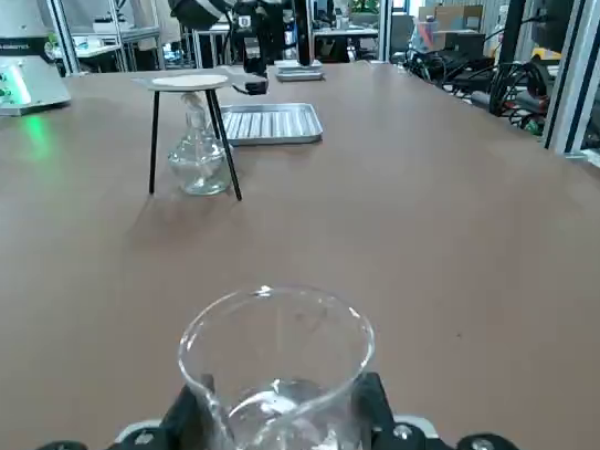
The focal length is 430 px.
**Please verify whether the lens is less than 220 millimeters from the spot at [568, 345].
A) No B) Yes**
A

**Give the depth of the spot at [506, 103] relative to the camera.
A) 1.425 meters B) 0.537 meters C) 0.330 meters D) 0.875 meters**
D

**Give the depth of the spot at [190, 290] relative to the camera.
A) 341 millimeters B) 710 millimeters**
A

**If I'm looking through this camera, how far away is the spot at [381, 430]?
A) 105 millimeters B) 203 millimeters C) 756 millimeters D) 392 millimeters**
A

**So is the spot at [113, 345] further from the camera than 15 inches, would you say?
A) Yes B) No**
B

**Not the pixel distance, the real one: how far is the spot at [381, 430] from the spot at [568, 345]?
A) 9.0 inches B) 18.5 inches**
A

